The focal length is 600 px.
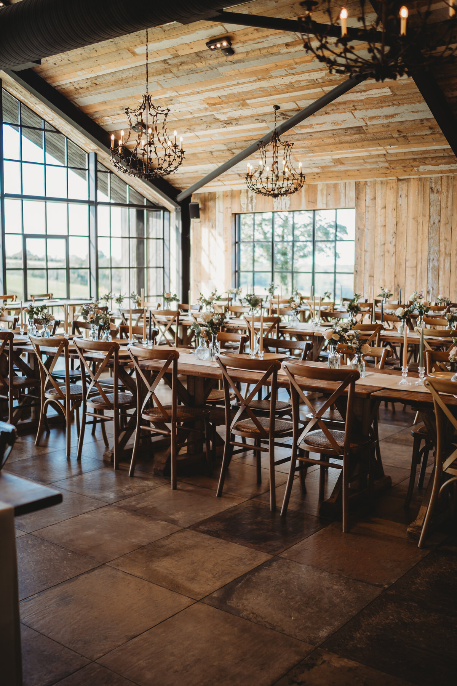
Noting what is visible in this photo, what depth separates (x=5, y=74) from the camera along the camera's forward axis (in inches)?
397

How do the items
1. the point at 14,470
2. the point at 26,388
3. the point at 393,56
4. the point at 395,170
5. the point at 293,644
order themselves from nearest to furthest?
the point at 293,644 → the point at 393,56 → the point at 14,470 → the point at 26,388 → the point at 395,170

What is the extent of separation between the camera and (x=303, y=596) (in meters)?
2.88

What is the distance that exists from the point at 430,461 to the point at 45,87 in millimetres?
8961

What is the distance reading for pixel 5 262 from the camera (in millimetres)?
10672

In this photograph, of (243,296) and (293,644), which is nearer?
(293,644)

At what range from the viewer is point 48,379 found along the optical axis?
235 inches

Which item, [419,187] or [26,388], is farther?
[419,187]

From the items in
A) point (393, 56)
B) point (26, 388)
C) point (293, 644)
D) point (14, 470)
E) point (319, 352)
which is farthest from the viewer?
point (319, 352)

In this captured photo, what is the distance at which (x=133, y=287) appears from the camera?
13094mm

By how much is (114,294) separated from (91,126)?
3.27 m

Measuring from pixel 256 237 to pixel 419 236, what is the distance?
3.51 meters

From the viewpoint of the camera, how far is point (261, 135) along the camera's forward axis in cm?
1037

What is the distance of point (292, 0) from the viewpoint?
23.0 ft

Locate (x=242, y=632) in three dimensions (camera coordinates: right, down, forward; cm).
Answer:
(6, 124, 258)

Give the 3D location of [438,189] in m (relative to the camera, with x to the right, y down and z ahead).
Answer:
(3.68, -2.69, 10.57)

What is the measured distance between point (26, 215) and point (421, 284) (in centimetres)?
729

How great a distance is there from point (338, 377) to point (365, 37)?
72.9 inches

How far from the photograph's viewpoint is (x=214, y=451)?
4.98m

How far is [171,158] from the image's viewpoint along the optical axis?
11609 millimetres

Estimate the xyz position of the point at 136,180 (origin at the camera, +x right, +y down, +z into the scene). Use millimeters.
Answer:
(-1930, -3401, 12656)

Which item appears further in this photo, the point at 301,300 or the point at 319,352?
the point at 301,300

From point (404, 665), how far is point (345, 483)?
49.8 inches
